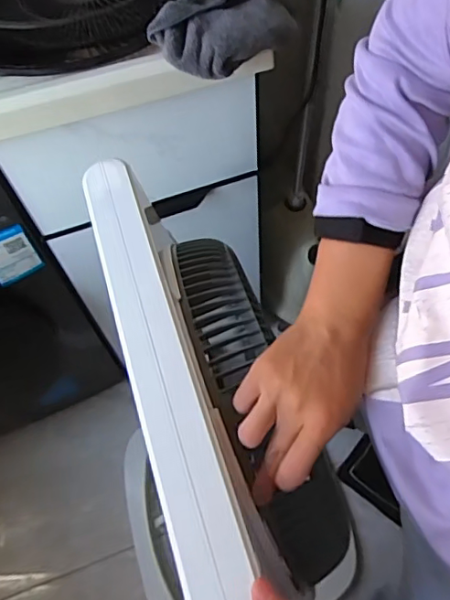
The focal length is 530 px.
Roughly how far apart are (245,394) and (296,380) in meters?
0.039

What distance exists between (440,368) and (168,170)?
1.763 ft

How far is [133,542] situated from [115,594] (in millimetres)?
90

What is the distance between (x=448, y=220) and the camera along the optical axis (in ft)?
0.848

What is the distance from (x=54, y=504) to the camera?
1.294m

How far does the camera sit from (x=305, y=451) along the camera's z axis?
0.372 metres

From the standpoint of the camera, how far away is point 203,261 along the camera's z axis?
558 millimetres

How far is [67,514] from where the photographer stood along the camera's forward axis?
1.285m

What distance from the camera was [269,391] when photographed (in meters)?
0.380

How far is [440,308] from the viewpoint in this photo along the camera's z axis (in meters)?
0.310

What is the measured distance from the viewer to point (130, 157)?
71.0 cm

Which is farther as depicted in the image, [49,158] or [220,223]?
[220,223]

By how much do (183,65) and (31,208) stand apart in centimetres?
31.5

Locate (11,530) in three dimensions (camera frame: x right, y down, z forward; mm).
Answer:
(-443, 464, 1280)

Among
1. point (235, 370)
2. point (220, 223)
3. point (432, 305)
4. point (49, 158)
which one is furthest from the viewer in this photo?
point (220, 223)

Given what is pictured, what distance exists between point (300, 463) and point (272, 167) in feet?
2.737

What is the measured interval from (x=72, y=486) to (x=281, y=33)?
109.7 cm

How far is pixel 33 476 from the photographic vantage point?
4.307 feet

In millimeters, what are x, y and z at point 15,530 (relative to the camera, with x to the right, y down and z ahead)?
(-433, 461, 1271)

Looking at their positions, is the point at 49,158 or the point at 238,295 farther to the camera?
the point at 49,158

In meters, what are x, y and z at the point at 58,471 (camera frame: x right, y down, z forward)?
(-0.365, 0.363, 1.321)

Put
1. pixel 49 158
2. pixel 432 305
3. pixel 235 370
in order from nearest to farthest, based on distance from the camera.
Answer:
1. pixel 432 305
2. pixel 235 370
3. pixel 49 158
